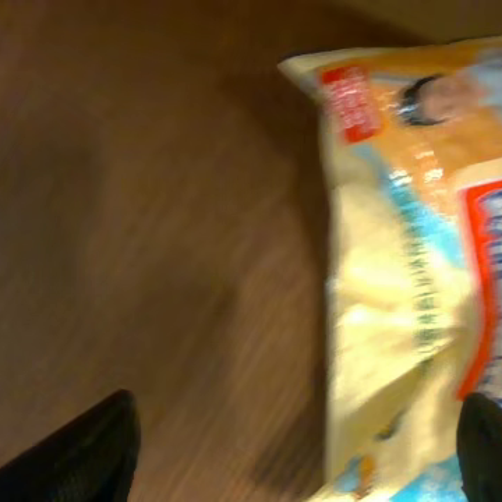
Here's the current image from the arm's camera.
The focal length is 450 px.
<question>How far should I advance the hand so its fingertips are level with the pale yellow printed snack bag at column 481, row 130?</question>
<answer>roughly 89 millimeters</answer>
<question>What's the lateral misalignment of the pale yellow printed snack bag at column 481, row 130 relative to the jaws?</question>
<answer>right 64 millimeters</answer>
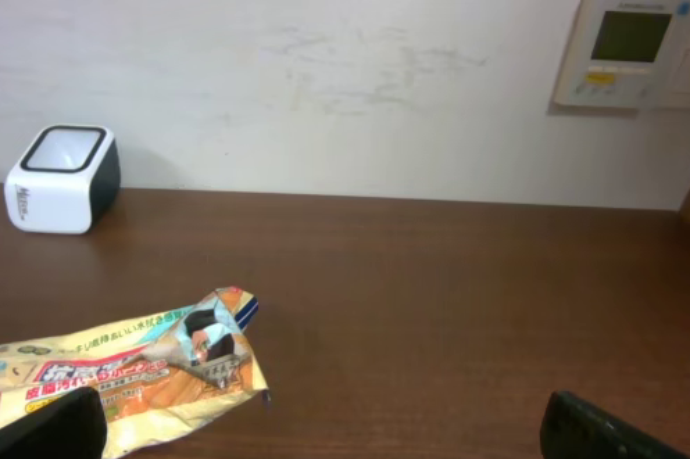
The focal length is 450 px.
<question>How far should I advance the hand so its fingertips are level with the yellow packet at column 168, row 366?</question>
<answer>roughly 139 millimeters</answer>
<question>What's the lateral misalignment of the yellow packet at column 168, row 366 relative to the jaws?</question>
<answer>left 90 millimeters</answer>
